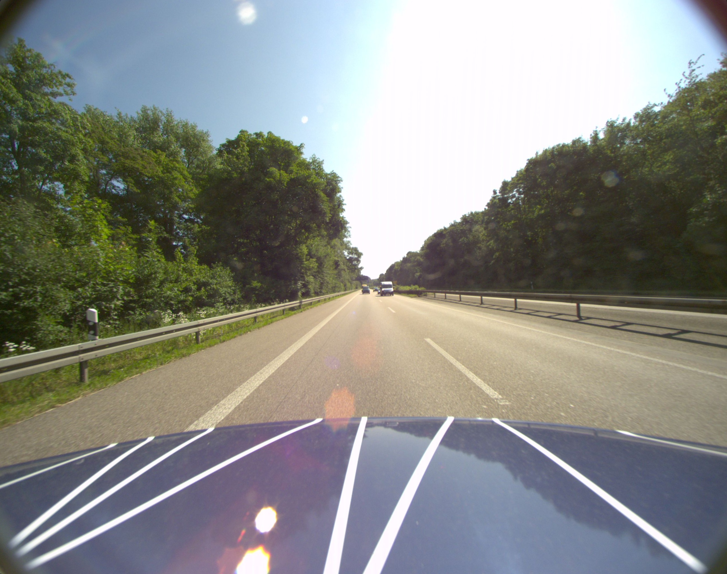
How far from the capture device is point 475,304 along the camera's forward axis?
59.9 ft

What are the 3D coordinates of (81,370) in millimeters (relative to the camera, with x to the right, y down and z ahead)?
(-4781, 1351, 4300)

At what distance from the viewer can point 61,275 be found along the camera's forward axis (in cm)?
583

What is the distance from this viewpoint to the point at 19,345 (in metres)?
4.99

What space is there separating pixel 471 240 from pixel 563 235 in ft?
84.5

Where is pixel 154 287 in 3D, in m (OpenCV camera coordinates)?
(-6.54, -0.08, 7.95)

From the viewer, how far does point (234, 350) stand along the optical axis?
7.27 m

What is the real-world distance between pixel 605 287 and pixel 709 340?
2366 cm

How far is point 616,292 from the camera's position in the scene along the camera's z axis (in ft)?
68.1

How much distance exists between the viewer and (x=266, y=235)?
66.0 feet

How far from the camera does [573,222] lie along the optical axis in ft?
107

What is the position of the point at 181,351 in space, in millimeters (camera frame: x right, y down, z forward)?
(-5307, 1782, 7373)

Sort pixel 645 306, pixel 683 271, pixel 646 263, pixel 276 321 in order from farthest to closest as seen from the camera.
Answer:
pixel 646 263, pixel 683 271, pixel 276 321, pixel 645 306

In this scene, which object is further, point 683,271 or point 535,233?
point 535,233

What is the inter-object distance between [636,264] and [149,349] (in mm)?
33123

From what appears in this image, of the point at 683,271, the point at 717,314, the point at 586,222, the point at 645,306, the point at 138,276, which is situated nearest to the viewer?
the point at 717,314

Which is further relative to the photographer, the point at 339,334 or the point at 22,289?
the point at 339,334

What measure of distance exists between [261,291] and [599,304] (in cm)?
1551

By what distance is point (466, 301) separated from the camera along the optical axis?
20.8 meters

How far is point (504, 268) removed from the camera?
145 feet

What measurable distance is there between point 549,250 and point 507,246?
564 cm

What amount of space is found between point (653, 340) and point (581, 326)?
2.30m

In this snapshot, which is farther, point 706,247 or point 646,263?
point 646,263
